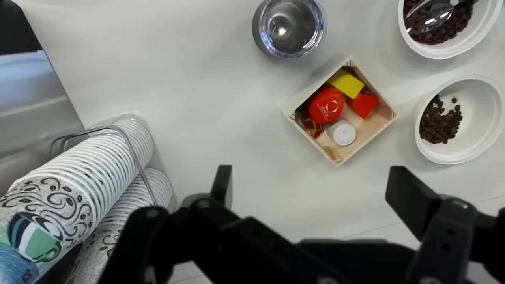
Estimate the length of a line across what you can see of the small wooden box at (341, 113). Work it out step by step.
True size ≈ 14.6 cm
Edge pixels: (310, 77), (366, 143)
Size in the image = √((366 - 310)² + (143 - 77)²) = 87 px
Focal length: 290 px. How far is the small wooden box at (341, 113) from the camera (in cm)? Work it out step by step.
Distance from the camera = focal length · true size / size in the image = 290 · 14.6 / 87 = 48.7 cm
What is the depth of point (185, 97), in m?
0.493
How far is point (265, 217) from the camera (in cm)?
58.7
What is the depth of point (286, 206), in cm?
58.1
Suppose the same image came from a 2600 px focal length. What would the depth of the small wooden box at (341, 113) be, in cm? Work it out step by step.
Distance from the camera = focal length · true size / size in the image = 2600 · 14.6 / 87 = 436.3 cm
